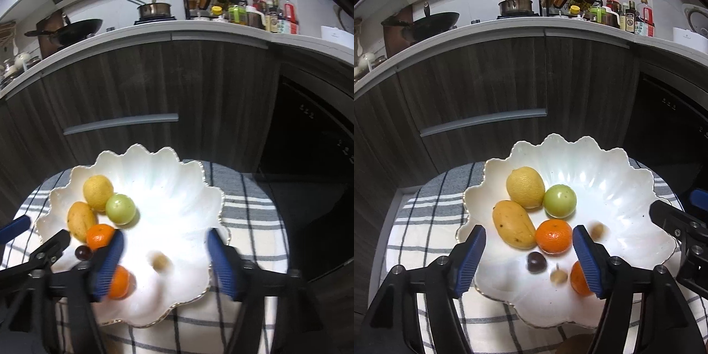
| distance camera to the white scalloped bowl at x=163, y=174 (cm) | 29 |
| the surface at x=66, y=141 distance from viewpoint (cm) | 74 |
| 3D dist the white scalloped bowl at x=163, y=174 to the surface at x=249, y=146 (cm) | 62 |
